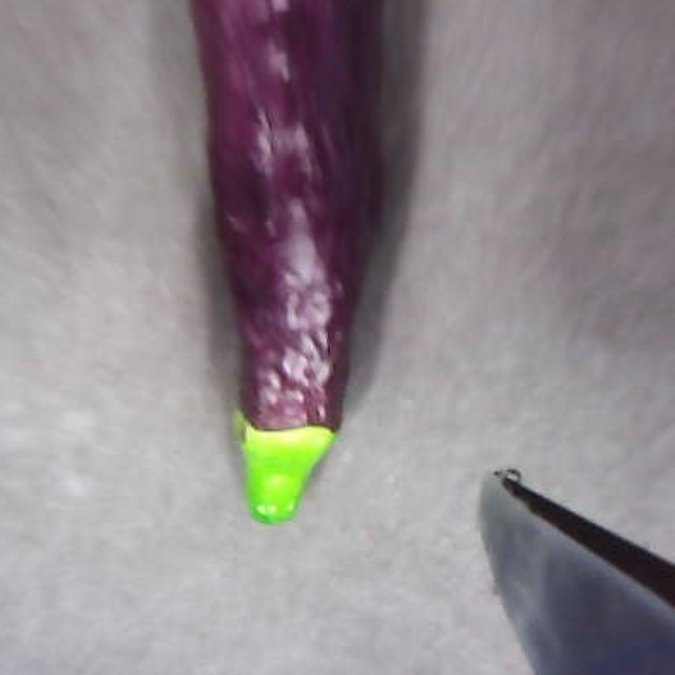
Question: What's the vertical misalignment between the gripper heading and the eggplant at x=284, y=4, seen in the wrist cam?
Answer: Up by 7.9 centimeters

Question: Sideways move to line up with the eggplant at x=284, y=4, please.
Answer: Right by 1.1 centimeters

Question: Does the bright green stem cap appear on the left or right relative to the tool tip?
Answer: Right

Question: the depth at the eggplant at x=284, y=4?
Answer: About 14.2 centimeters

